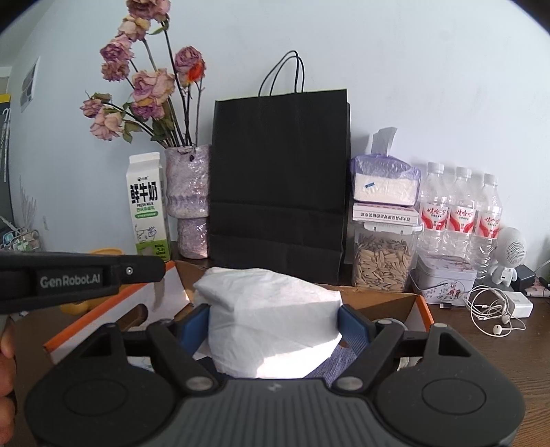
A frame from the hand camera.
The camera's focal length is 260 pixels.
Looking at the open cardboard box at 418,303 and the tissue pack at 385,181, what sits nearer the lens is the open cardboard box.
Looking at point 241,342 and the flat white box at 385,213, the one further back is the flat white box at 385,213.
Looking at point 419,83 and point 396,313, the camera sits closer to point 396,313.
The range from the camera to the patterned tin at 445,284 is 13.4 in.
